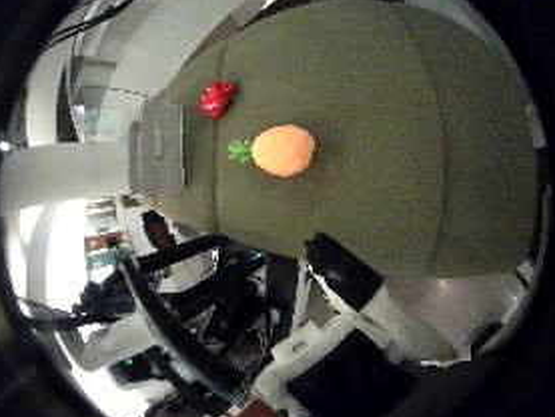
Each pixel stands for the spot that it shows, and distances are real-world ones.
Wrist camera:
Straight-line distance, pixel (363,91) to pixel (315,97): 9.7 cm.
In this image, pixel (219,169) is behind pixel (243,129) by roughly 6.1 cm.
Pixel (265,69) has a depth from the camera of 28.6 cm.
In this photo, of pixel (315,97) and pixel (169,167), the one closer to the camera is pixel (315,97).
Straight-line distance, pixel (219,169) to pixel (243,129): 13.4 cm.
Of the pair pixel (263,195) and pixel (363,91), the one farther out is pixel (263,195).
